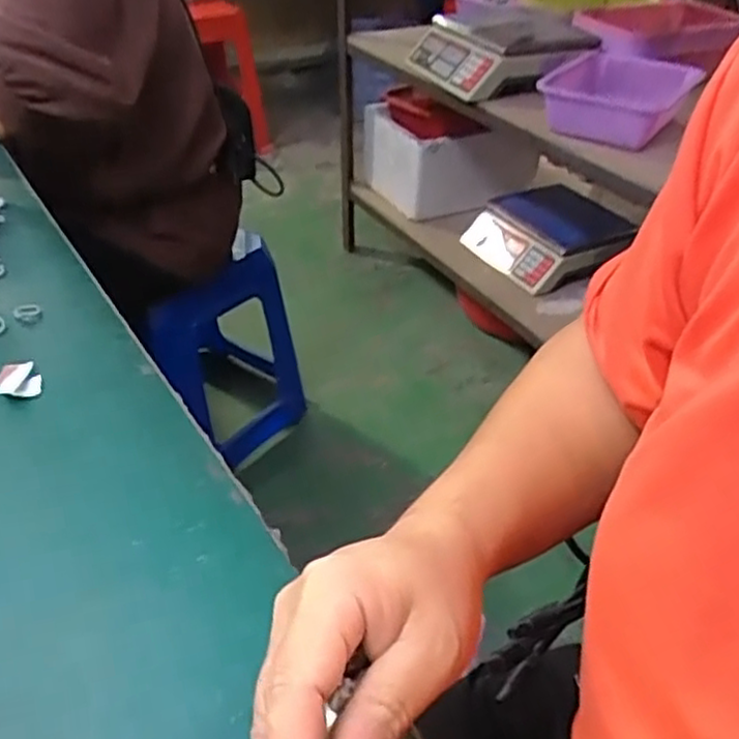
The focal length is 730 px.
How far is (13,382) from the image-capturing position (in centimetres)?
49.6

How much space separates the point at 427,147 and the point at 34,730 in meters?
1.387

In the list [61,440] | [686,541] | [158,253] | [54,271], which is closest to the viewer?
[686,541]

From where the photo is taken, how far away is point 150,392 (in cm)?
49.9

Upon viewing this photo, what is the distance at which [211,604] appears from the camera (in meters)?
0.369

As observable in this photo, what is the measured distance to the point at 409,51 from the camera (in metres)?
1.350

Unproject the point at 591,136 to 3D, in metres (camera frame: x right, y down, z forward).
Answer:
(0.346, -0.364, 1.139)

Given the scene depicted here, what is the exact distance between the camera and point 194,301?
1.181 metres

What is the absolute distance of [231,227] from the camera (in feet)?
3.768

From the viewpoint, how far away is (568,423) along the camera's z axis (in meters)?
0.342

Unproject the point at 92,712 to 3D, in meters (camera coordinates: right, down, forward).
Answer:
(-0.124, 0.154, 0.327)

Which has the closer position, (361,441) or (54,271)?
(54,271)

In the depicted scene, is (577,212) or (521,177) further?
(521,177)

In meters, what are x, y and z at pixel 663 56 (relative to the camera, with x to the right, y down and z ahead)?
(0.491, -0.522, 1.219)

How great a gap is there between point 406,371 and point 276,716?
4.470 ft

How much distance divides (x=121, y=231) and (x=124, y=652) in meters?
0.775

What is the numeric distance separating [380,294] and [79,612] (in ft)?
4.685

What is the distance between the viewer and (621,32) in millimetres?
1286

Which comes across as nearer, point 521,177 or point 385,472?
point 385,472

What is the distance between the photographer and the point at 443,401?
1.533 meters

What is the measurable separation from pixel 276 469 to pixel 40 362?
2.882 ft

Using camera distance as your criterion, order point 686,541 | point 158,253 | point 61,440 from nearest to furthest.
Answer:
point 686,541 → point 61,440 → point 158,253

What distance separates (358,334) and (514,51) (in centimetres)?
65.7
